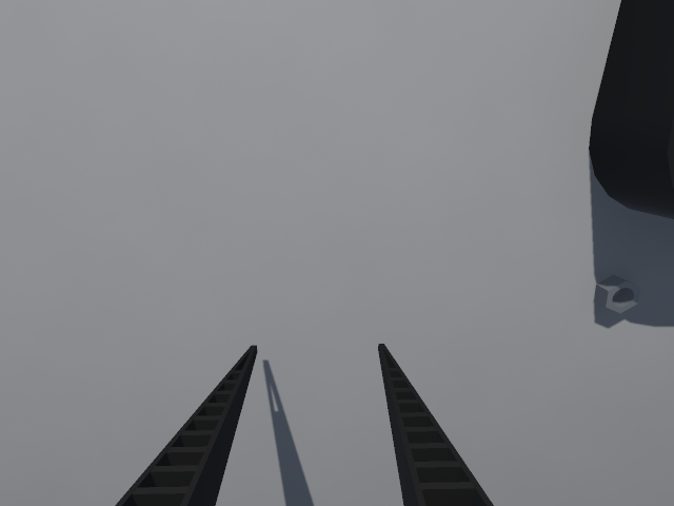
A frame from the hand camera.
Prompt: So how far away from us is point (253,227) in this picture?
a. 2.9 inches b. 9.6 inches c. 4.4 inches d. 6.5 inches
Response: d

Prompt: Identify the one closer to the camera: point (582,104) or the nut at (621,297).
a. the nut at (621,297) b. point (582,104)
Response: b

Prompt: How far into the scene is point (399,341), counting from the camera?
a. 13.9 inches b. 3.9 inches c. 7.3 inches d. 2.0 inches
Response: c

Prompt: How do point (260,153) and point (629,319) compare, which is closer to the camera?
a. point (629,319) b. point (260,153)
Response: b

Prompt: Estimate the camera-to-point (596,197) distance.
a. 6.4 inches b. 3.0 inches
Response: a

